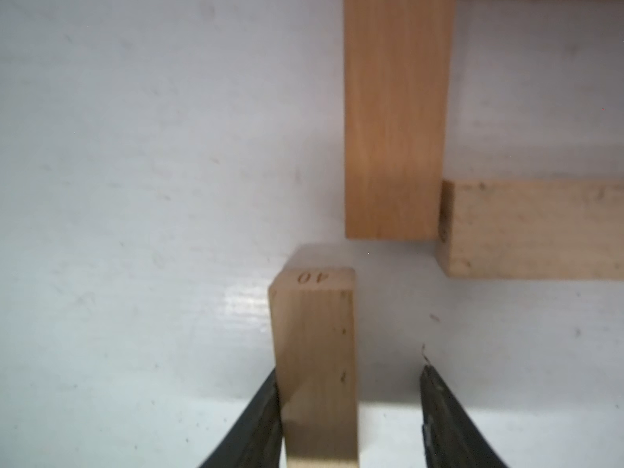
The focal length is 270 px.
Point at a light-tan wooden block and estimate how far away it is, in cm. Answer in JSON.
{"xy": [517, 229], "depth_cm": 6.6}
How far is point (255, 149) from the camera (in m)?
0.077
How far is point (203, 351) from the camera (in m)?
0.096
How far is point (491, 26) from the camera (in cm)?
6.7
